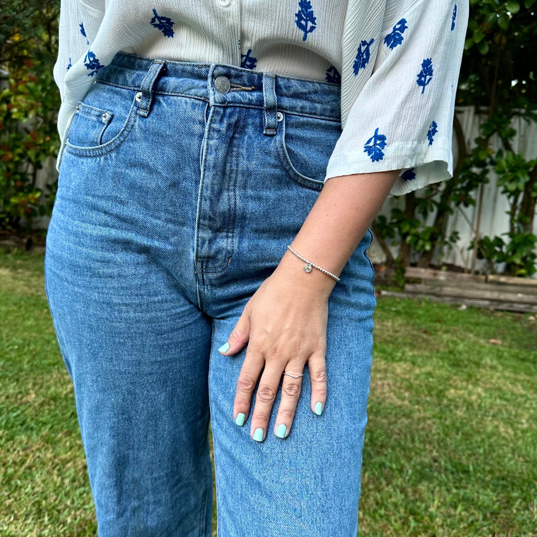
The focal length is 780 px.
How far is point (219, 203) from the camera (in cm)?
81.2
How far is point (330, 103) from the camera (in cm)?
83.8
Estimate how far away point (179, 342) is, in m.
0.868
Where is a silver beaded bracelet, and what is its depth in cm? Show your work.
Pixel: (312, 265)
Opposite edges: (287, 247), (338, 281)
Span in the image = √((338 − 287)² + (281 − 247)²) = 61 px
Physical span ≈ 6.1 cm
Depth = focal length × physical span ÷ span in the image = 780 × 6.1 ÷ 61 = 78.0 cm
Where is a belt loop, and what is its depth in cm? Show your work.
Pixel: (269, 103)
Opposite edges: (269, 72), (270, 135)
Span in the image = √((270 − 269)² + (135 − 72)²) = 63 px
Physical span ≈ 6.5 cm
Depth = focal length × physical span ÷ span in the image = 780 × 6.5 ÷ 63 = 80.5 cm
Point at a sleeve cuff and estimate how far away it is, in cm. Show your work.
Pixel: (401, 158)
Opposite edges: (327, 166), (452, 164)
Span in the image = √((452 − 327)² + (166 − 164)²) = 125 px
Physical span ≈ 12.8 cm
Depth = focal length × physical span ÷ span in the image = 780 × 12.8 ÷ 125 = 79.9 cm
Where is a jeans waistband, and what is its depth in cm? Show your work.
Pixel: (229, 86)
Opposite edges: (100, 68), (339, 103)
Span in the image = √((339 − 100)² + (103 − 68)²) = 242 px
Physical span ≈ 25.2 cm
Depth = focal length × physical span ÷ span in the image = 780 × 25.2 ÷ 242 = 81.2 cm
